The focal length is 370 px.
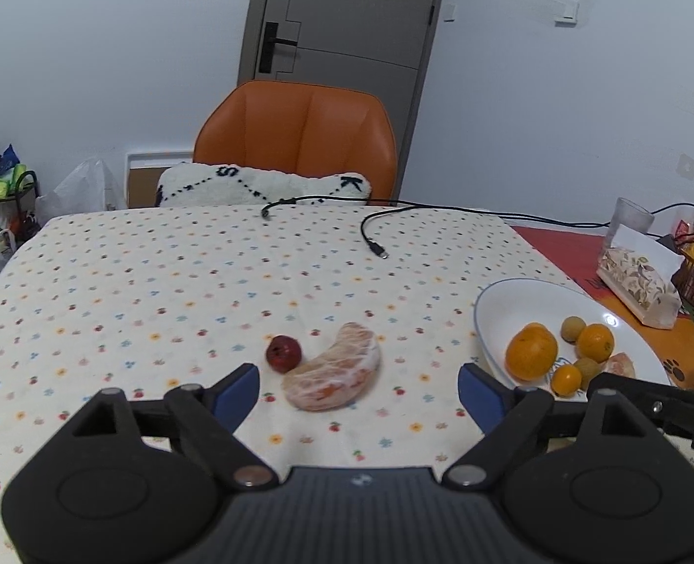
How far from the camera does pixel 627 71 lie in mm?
645

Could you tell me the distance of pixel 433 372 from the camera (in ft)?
0.877

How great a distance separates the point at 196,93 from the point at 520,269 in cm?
150.4

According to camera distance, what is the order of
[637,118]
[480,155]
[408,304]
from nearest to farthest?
[408,304] < [637,118] < [480,155]

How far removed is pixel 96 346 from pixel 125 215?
249mm

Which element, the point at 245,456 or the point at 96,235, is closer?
the point at 245,456

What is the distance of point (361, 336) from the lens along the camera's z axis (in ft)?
0.875

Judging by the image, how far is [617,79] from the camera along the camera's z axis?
68.7 cm

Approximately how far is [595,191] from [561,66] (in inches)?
16.94

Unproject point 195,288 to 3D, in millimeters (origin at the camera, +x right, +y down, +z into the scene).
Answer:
(-136, 6, 308)

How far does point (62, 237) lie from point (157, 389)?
0.931 feet

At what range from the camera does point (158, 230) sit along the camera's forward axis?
1.273 ft

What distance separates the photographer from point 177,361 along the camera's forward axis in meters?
0.234

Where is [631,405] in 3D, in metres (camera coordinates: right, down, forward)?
(0.077, 0.034, 0.073)

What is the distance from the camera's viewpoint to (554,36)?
851 millimetres

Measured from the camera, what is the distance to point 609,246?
496 millimetres

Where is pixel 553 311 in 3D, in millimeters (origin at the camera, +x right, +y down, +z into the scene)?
(210, 30, 330)

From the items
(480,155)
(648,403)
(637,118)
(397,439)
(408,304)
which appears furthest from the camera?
(480,155)

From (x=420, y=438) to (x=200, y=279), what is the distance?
0.234 metres

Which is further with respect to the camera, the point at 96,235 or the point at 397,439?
the point at 96,235

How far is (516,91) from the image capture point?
1.066 metres

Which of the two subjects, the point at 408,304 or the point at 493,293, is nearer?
the point at 493,293

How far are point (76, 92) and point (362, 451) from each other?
1787 mm
